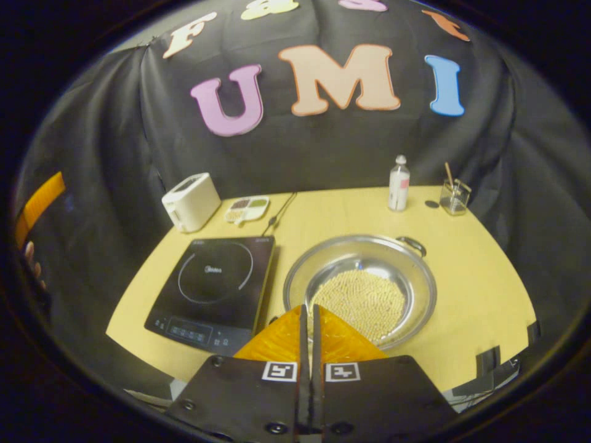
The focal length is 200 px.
> What's the range from the camera to the light wooden table at (470,271)? Report lengths in cm. Digits only.
32.3
> Of the two, pixel (205,246) and pixel (329,268), which is closest to the camera?
pixel (329,268)
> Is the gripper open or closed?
Closed, or nearly so
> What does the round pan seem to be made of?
It seems to be made of shiny metal.
> Of pixel (273,299) and pixel (284,152), is the latter farther from the camera?
Yep
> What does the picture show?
A gripper faces a light table holding an induction cooktop, a wide pan of small pale beans or grains, a bottle and a few other items, with colourful letters on a black curtain behind.
> Please compute the straight-line distance between pixel (273,299) and the light wooden table at (470,271). Report lengths in cm. Digits only.
48.0
